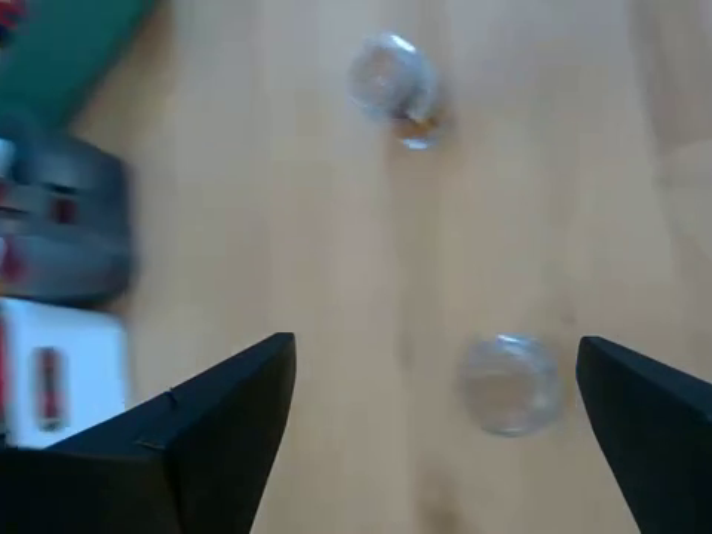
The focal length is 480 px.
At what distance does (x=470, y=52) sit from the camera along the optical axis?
0.270 m

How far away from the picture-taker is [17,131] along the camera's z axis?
1.183 ft

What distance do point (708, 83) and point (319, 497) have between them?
0.970 feet

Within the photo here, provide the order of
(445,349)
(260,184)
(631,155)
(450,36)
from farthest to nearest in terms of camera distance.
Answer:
(260,184), (450,36), (445,349), (631,155)

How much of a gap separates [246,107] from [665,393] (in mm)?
342

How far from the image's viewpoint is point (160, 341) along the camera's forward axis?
14.71 inches

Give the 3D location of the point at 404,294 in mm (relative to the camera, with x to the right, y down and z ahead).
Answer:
(28, 16, 272)

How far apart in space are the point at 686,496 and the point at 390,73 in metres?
0.208

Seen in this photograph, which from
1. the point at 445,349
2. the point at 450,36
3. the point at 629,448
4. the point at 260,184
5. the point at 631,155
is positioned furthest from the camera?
the point at 260,184

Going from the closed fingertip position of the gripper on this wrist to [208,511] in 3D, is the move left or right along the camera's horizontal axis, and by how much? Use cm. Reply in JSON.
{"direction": "left", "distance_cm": 3.9}

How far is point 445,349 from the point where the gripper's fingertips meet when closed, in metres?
0.152

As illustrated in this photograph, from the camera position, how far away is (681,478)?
0.227 feet

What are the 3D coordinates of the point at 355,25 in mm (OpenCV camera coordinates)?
(0, -158, 316)

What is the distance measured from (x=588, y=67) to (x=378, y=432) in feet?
0.733

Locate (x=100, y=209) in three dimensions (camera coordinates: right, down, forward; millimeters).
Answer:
(-200, -45, 390)

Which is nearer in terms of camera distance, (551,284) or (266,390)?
(266,390)

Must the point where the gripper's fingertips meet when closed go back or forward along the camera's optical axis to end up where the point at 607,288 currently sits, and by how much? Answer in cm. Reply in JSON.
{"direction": "forward", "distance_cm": 10.9}

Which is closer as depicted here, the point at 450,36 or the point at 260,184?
the point at 450,36

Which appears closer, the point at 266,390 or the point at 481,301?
the point at 266,390

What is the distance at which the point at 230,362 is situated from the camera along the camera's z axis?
3.55 inches

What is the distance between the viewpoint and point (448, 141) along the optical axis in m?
0.270

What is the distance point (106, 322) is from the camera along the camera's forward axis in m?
0.389

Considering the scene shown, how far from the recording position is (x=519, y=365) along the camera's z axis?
179 mm

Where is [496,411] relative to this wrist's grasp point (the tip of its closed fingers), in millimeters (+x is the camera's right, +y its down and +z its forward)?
(36, 36, 72)

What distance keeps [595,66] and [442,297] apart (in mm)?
141

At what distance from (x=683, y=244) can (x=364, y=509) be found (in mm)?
214

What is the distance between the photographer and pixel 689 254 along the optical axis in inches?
7.95
